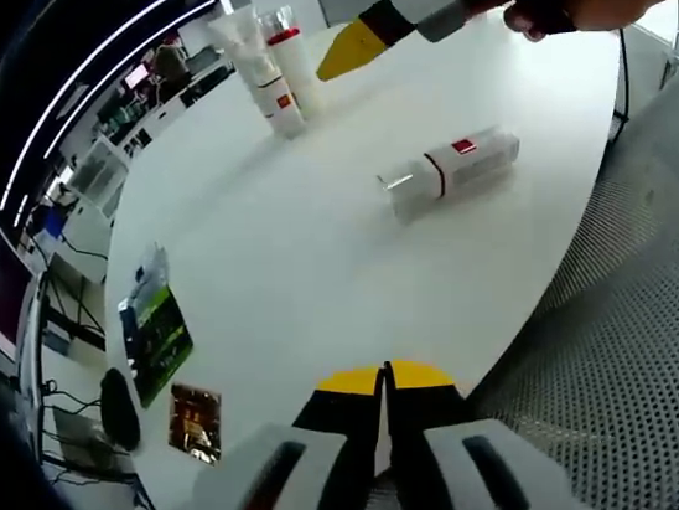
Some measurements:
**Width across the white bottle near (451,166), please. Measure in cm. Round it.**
3

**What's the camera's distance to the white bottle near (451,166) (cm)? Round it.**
18

